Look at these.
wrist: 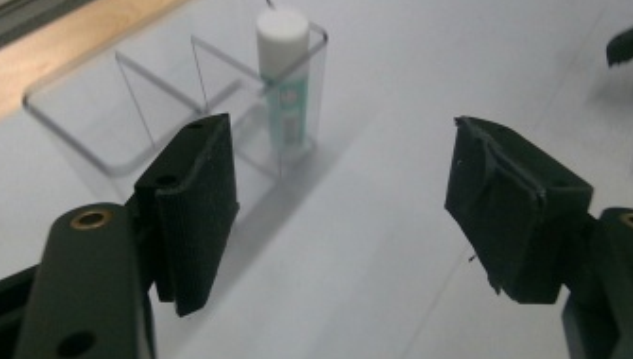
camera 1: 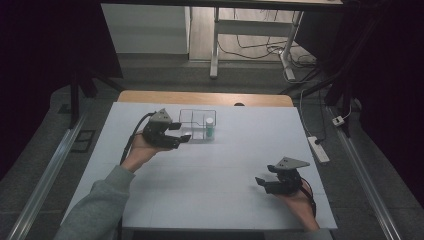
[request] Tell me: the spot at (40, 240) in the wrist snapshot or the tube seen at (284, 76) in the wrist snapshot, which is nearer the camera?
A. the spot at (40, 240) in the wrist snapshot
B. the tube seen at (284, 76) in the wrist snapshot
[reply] B. the tube seen at (284, 76) in the wrist snapshot
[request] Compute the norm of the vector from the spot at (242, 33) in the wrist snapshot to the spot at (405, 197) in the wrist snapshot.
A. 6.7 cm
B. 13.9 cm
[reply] B. 13.9 cm
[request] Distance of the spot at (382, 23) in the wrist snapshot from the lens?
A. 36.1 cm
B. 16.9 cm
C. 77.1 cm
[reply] A. 36.1 cm
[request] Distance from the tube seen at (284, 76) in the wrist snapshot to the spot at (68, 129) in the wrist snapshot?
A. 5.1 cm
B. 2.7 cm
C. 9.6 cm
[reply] C. 9.6 cm
